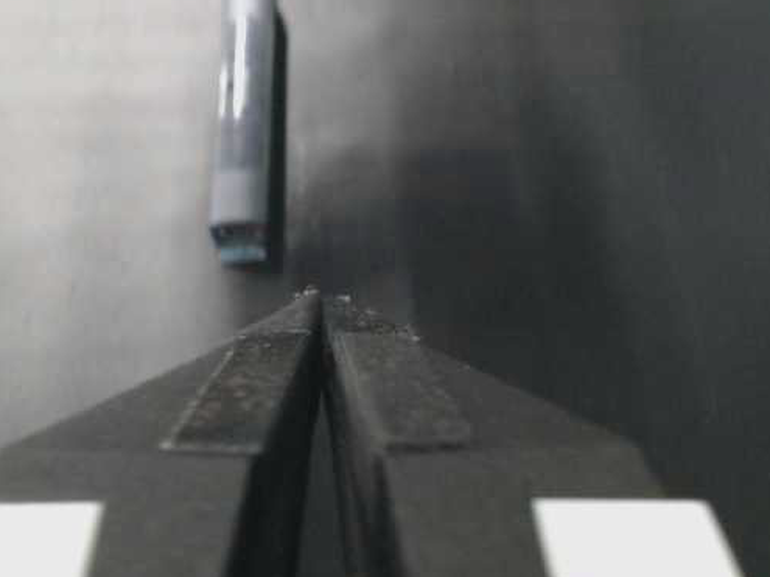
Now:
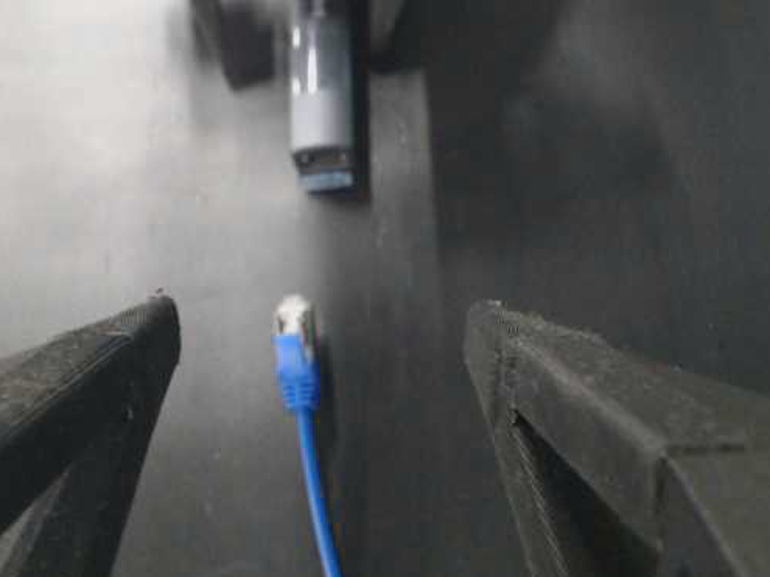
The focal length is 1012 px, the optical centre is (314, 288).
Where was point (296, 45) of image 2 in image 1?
[220, 126]
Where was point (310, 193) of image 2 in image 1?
[226, 265]
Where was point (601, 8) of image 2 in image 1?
[498, 112]
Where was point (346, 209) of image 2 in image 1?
[259, 282]
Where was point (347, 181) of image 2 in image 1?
[261, 255]
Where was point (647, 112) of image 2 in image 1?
[537, 206]
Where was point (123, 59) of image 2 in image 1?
[56, 136]
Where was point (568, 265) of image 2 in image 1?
[462, 340]
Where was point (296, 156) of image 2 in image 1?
[214, 229]
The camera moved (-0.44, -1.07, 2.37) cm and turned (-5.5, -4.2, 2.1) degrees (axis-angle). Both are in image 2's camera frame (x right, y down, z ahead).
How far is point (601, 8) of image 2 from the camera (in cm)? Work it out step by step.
Match in image 1: (498, 112)
Lens distortion: small
Without the rotation = (498, 112) rotated by (5.5, 4.2, -2.1) degrees = (572, -2)
Parallax in x = 572 − 601 = -29 px
Pixels from centre = 572 − 314 = 258 px
Depth = (focal length × move right − pixels from centre × move ahead) ÷ parallax = (1012 × (-0.44) − 258 × 2.37) ÷ (-29) = (-445.28 − 611.46) ÷ (-29) = -1056.74 ÷ (-29) = 36.4 cm
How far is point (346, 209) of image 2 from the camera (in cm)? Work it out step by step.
Match in image 1: (259, 282)
Lens distortion: small
Without the rotation = (259, 282) rotated by (5.5, 4.2, -2.1) degrees = (331, 185)
Parallax in y = 185 − 209 = -24 px
Pixels from centre = 185 − 288 = -103 px
Depth = (focal length × move down − pixels from centre × move ahead) ÷ parallax = (1012 × (-1.07) − (-103) × 2.37) ÷ (-24) = (-1082.84 − (-244.11)) ÷ (-24) = -838.73 ÷ (-24) = 34.9 cm
